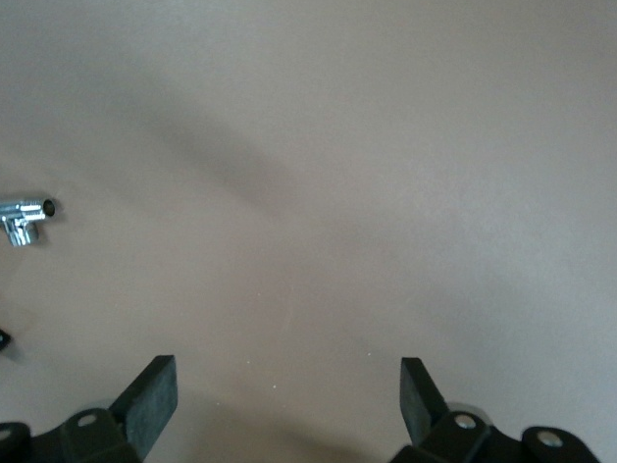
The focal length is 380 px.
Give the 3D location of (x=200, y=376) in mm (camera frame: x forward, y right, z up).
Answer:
(360, -103, -138)

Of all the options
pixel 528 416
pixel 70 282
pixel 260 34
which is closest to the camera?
pixel 260 34

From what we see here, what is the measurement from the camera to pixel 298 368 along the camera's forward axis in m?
0.356

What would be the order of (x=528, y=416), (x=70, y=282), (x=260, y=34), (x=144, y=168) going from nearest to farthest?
(x=260, y=34) → (x=144, y=168) → (x=70, y=282) → (x=528, y=416)

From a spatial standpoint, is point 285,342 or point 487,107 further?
point 285,342

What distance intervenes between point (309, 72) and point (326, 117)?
35 millimetres

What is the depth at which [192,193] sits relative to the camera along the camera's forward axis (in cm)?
31.3

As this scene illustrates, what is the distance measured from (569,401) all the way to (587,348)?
5.9cm

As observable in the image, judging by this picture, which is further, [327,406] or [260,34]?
[327,406]

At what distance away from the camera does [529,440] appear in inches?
3.77

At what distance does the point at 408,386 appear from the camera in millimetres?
138

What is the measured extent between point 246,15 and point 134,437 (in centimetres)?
27.4

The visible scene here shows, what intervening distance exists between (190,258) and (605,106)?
35.3 centimetres

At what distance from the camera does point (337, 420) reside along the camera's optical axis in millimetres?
371

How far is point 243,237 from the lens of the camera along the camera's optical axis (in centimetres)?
32.2

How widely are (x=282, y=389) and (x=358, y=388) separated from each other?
7.3 cm

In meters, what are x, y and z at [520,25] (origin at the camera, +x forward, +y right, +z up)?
(0.274, 0.155, 0.151)

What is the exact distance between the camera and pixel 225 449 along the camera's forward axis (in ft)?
1.259

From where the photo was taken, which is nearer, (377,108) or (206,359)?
(377,108)

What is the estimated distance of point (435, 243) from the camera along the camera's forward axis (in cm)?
32.0

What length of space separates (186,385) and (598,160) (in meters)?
0.409

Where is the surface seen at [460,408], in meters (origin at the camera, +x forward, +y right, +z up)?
(0.365, 0.148, -0.173)

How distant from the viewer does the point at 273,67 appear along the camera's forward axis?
286 millimetres
